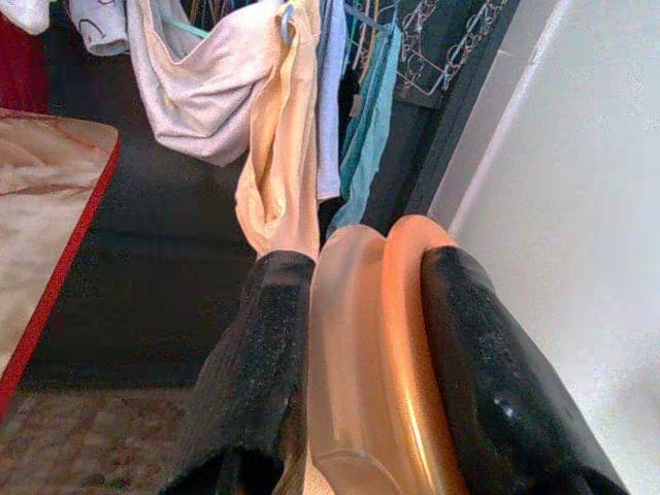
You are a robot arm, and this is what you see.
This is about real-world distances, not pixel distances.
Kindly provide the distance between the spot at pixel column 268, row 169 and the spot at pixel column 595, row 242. 420 mm
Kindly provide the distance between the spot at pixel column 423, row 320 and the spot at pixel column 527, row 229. 638 mm
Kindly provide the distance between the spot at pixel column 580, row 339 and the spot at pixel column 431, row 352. 554 mm
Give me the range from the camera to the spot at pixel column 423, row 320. 78 mm
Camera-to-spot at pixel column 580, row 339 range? 532 mm
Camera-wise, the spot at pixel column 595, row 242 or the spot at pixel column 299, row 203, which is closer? the spot at pixel column 299, row 203
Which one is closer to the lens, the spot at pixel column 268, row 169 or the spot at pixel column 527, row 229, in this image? the spot at pixel column 268, row 169
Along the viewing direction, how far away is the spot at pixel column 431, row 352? 72 mm
